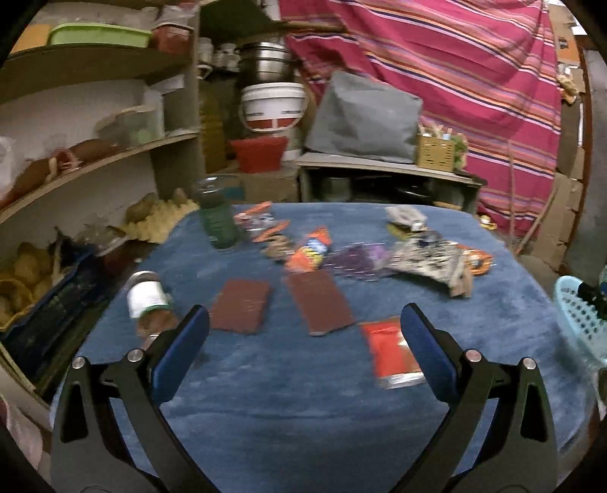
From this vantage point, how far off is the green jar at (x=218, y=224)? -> 13.8 inches
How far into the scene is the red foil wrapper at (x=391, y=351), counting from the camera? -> 7.9 inches
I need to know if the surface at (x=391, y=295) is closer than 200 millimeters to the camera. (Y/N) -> N
